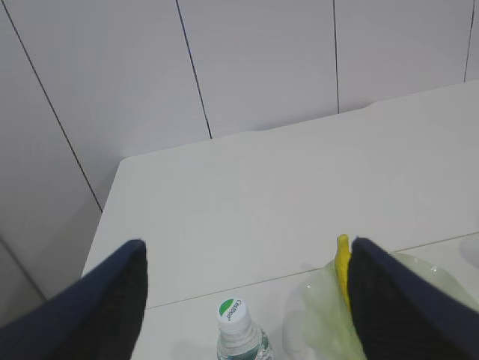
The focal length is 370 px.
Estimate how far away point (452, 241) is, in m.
0.623
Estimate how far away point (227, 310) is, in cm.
36.2
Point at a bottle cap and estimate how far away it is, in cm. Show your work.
Position in the image: (233, 316)
Edge pixels: (217, 319), (248, 312)
Apparent span = sqrt((248 - 217)**2 + (319 - 312)**2) = 32 px
True span ~ 3.1 cm
Depth = focal length * true span / apparent span = 370 * 3.1 / 32 = 35.8 cm
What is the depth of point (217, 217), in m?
0.789
